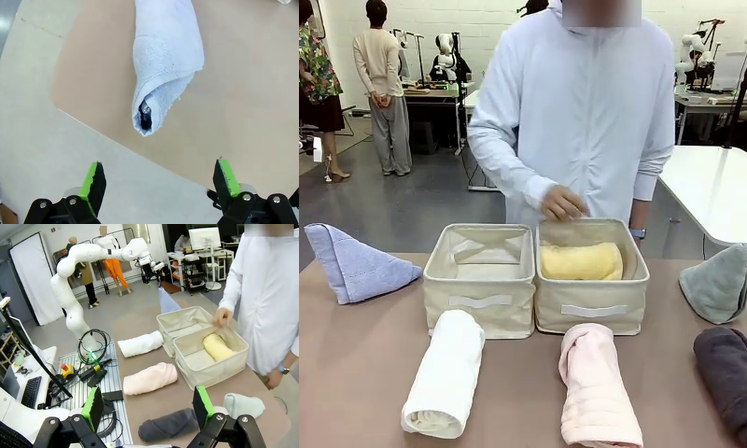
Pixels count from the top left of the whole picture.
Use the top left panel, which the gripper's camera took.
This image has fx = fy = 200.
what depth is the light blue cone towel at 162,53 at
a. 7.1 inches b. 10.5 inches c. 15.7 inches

a.

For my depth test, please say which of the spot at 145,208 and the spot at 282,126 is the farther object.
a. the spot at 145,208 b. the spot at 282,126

a.

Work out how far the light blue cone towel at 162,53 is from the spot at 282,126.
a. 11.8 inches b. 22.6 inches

a.

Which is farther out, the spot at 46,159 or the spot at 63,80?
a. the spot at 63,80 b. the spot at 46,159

b.

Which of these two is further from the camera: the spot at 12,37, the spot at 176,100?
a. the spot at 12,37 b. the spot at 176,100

a.

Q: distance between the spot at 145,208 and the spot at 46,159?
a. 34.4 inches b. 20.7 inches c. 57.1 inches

a.

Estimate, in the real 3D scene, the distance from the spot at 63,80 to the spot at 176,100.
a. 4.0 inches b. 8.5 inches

b.

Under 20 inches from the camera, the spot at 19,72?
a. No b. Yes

a.

